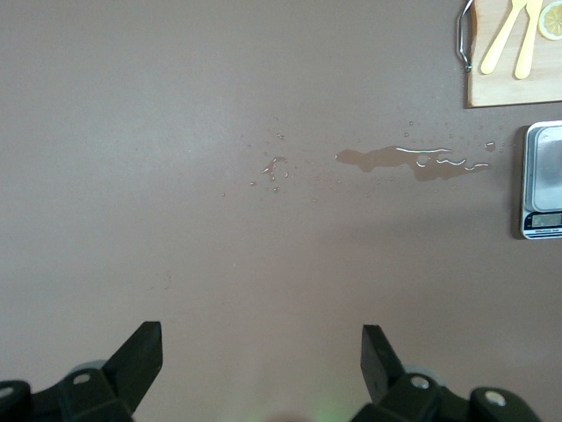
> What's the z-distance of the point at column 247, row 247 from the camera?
Estimated at 63.7 centimeters.
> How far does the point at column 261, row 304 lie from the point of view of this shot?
The camera is 65.8 centimeters from the point at column 261, row 304.
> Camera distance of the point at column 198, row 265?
64.5 centimeters.
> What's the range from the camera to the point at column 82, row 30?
Looks like 56.7 centimeters.
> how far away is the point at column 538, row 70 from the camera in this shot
The depth is 55.6 centimeters.
